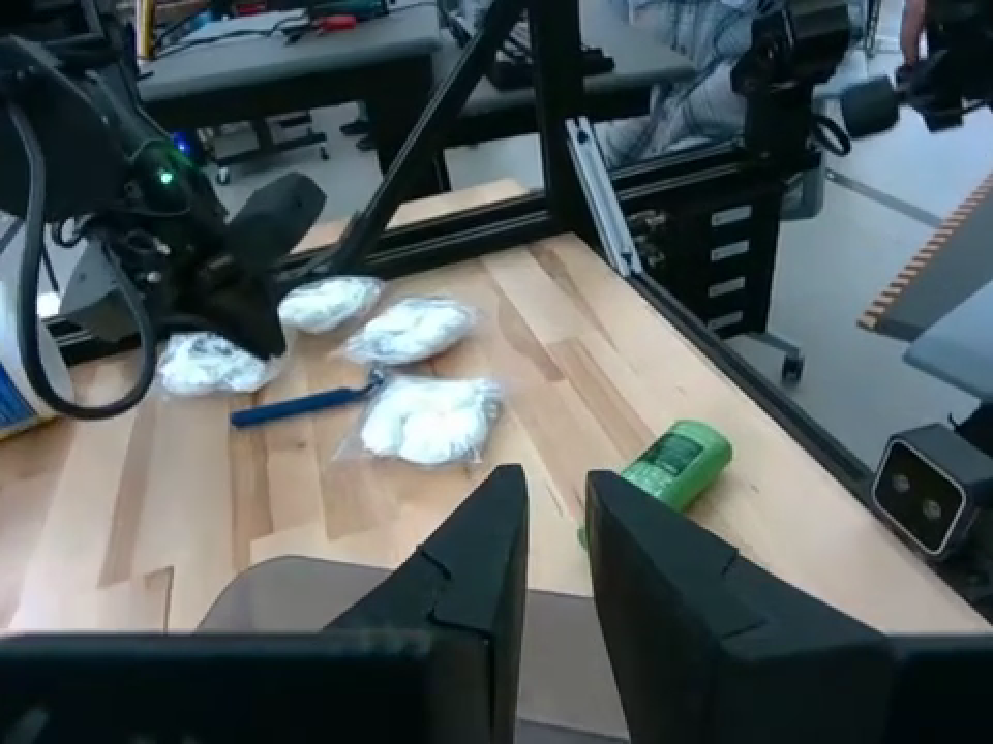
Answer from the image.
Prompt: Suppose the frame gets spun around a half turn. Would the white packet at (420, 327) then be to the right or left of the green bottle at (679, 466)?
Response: right

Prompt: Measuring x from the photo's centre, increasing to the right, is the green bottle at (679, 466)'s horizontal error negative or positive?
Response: positive

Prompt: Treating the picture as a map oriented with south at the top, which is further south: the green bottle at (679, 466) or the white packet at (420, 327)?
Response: the white packet

